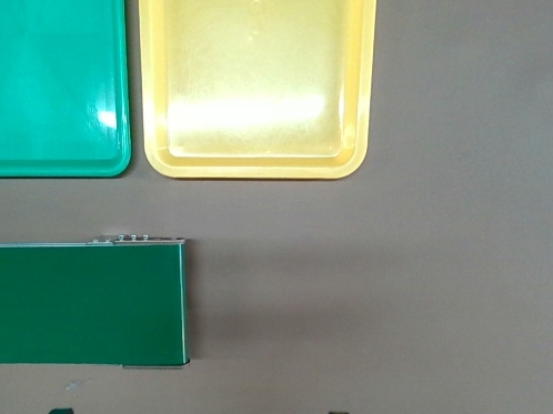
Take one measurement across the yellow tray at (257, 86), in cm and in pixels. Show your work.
True size ≈ 26.4 cm
Edge pixels: (143, 88), (370, 88)
Size in the image = 370 − 143 = 227 px
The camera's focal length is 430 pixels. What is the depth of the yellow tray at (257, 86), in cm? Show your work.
Distance = focal length × true size / size in the image = 430 × 26.4 / 227 = 50.0 cm
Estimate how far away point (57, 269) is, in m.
0.51
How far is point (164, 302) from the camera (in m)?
0.52
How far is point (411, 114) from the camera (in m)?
0.52
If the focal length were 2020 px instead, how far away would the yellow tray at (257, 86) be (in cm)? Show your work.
Distance = focal length × true size / size in the image = 2020 × 26.4 / 227 = 234.9 cm
